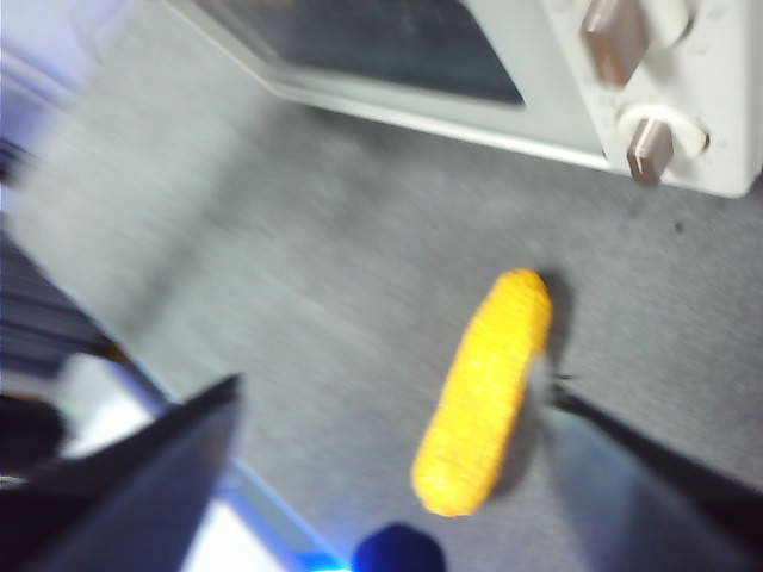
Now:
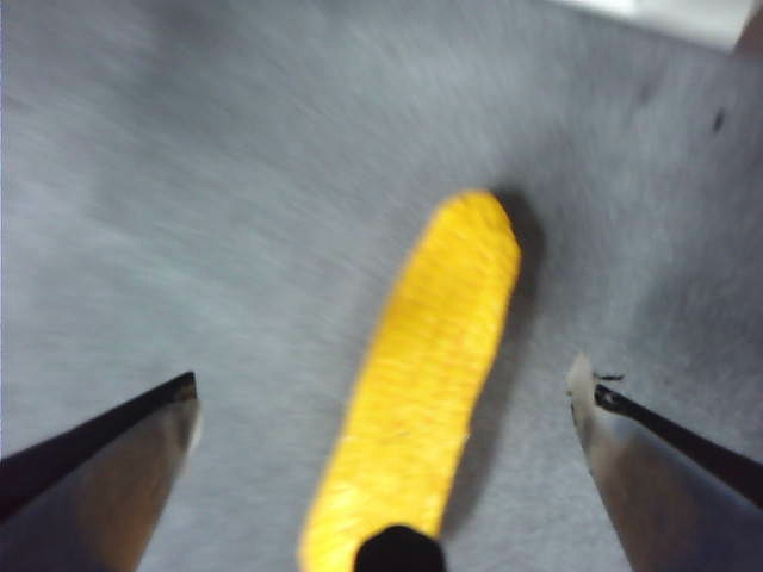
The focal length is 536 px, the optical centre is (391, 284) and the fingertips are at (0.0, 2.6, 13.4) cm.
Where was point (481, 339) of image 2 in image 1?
[521, 348]
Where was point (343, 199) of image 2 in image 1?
[450, 280]
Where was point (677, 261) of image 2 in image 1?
[655, 312]
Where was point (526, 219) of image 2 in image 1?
[560, 288]
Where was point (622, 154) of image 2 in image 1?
[619, 248]
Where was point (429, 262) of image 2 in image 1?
[492, 304]
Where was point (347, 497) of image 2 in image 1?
[439, 437]
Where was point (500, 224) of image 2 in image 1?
[536, 286]
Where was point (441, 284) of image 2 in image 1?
[498, 316]
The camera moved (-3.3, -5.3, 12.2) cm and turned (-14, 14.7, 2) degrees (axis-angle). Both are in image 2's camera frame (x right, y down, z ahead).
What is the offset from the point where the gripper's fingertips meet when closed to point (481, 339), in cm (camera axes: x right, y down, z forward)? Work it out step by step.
Same point in image 1: (521, 348)
Lens distortion: small
Without the rotation = (521, 348) rotated by (14, -14.7, -2) degrees = (380, 214)
Disparity in y = 214 − 339 = -125 px
Pixels from centre = 214 − 284 = -70 px
Depth = (focal length × move down − pixels from centre × move ahead) / disparity = (536 × (-5.3) − (-70) × 12.2) / (-125) = (-2840.8 − (-854)) / (-125) = -1986.8 / (-125) = 15.9 cm
Right of the camera = (x − centre x) × depth / focal length = (481 − 391) × 15.9 / 536 = 2.7 cm
Down from the camera = (y − centre y) × depth / focal length = (339 − 284) × 15.9 / 536 = 1.6 cm
From the fingertips = (right, down, depth) − fingertips = (2.7, 1.6, 15.9) − (0.0, 2.6, 13.4) = (2.7, -1.0, 2.5) cm
Would closing now pinch that exact spot? no
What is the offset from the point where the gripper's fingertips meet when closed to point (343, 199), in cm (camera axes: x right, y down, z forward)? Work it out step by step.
Same point in image 1: (450, 280)
Lens distortion: small
Without the rotation = (450, 280) rotated by (14, -14.7, -2) degrees = (308, 145)
Disparity in y = 145 − 199 = -54 px
Pixels from centre = 145 − 284 = -139 px
Depth = (focal length × move down − pixels from centre × move ahead) / disparity = (536 × (-5.3) − (-139) × 12.2) / (-54) = (-2840.8 − (-1695.8)) / (-54) = -1145 / (-54) = 21.2 cm
Right of the camera = (x − centre x) × depth / focal length = (343 − 391) × 21.2 / 536 = -1.9 cm
Down from the camera = (y − centre y) × depth / focal length = (199 − 284) × 21.2 / 536 = -3.4 cm
From the fingertips = (right, down, depth) − fingertips = (-1.9, -3.4, 21.2) − (0.0, 2.6, 13.4) = (-1.9, -6.0, 7.8) cm
Would closing now pinch that exact spot? no
